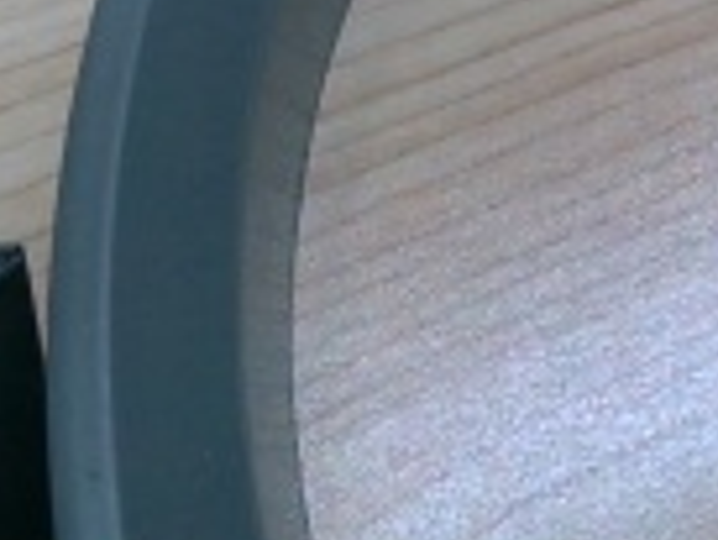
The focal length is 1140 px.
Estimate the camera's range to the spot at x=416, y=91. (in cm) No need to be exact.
It's 11 cm away.

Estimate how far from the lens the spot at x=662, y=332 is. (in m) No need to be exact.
Somewhere near 0.10 m.

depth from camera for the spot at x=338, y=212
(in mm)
Roughly 108 mm.

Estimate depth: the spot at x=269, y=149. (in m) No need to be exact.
Looks like 0.09 m.

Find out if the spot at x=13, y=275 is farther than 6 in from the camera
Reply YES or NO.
NO.

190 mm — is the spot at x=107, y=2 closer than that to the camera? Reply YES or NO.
YES.

